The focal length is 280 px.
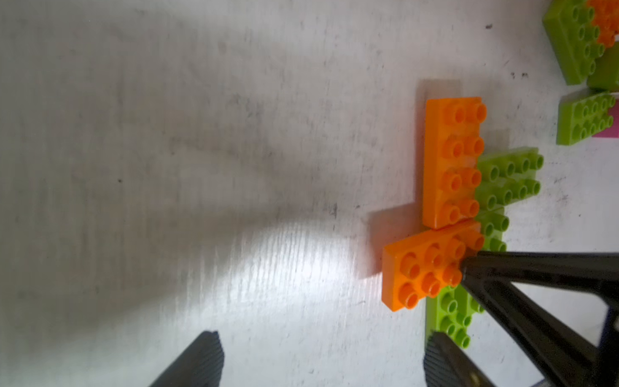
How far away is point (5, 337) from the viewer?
9.6 centimetres

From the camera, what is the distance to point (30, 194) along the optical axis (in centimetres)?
9.1

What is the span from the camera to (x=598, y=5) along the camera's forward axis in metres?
0.186

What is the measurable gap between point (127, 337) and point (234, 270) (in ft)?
0.142

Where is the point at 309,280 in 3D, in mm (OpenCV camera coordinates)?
(0, 40, 142)

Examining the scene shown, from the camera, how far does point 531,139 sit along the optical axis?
202 millimetres

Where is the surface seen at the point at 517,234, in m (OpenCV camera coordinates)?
(0.167, 0.031, 0.220)

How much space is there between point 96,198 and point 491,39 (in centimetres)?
21.3

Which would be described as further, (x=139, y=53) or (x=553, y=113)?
(x=553, y=113)

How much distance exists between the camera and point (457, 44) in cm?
15.3

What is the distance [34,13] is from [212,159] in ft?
0.201

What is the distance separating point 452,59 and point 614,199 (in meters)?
0.302

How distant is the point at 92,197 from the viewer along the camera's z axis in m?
0.098

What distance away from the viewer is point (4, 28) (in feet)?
0.267

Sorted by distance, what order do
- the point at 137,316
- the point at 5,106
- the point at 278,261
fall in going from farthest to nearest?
the point at 278,261
the point at 137,316
the point at 5,106

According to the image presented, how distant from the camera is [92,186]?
9.7 centimetres

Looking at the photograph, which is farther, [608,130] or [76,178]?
[608,130]

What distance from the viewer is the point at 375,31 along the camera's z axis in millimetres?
130

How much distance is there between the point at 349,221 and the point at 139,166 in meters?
0.094

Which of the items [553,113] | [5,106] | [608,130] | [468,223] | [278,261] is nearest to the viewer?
[5,106]

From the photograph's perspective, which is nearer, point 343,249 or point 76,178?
point 76,178

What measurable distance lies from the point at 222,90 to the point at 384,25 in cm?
8.3

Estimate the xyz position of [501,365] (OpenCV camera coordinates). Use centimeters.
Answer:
(17.3, 14.5, 24.9)
